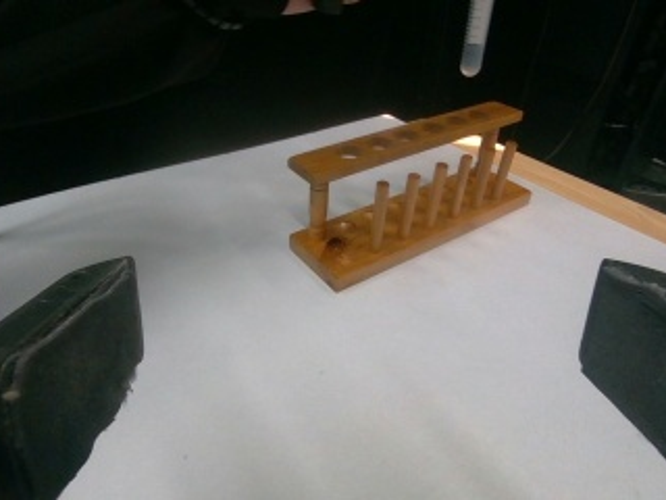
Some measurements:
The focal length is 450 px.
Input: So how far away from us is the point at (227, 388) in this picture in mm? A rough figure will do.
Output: 268
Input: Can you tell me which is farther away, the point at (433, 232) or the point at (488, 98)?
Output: point at (488, 98)
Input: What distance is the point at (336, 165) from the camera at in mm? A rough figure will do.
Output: 326
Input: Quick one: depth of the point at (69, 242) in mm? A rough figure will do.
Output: 379
